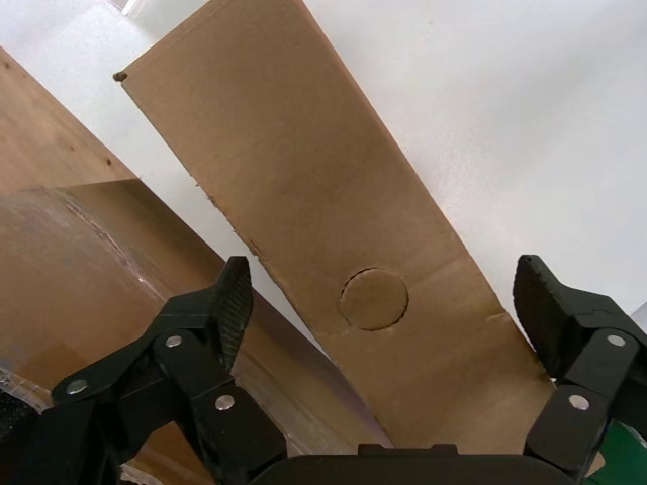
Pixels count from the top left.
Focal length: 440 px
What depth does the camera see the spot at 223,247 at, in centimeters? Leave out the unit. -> 37.4
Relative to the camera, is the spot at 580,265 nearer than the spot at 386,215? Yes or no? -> no
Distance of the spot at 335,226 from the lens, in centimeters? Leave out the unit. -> 12.9
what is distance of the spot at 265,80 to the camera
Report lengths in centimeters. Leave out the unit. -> 12.3
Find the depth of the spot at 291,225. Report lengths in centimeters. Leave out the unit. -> 13.1
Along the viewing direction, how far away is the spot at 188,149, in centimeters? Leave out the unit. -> 12.8
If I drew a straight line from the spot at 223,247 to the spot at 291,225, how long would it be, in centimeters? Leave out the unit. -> 25.4
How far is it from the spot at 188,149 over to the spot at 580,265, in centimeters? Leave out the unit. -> 38.2
